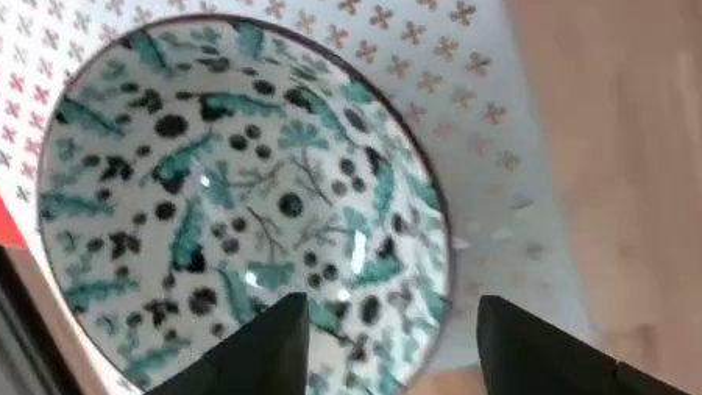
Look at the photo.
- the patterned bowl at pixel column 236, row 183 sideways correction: 5 centimetres left
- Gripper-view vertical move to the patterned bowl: up
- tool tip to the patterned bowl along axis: 8 centimetres
